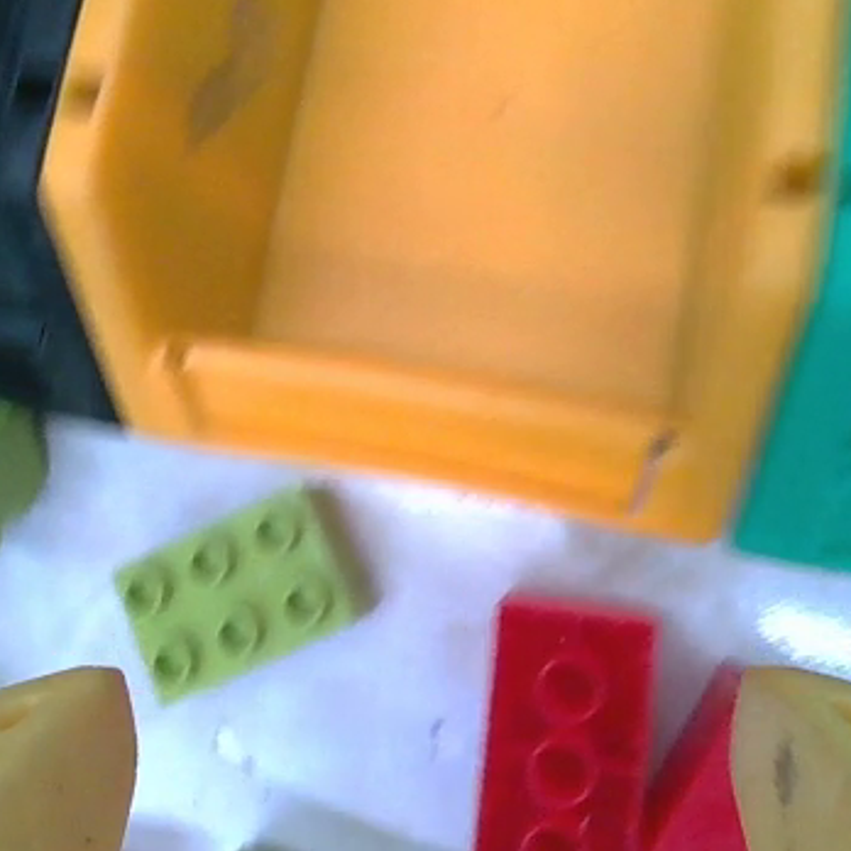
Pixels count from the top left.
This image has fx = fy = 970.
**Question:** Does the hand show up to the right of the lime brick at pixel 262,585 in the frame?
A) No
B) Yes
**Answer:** B

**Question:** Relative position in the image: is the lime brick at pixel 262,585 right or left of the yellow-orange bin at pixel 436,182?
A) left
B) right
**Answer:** A

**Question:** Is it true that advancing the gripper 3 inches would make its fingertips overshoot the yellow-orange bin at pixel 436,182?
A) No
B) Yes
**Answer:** A

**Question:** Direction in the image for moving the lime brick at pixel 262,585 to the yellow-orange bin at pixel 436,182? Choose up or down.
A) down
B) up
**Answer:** B

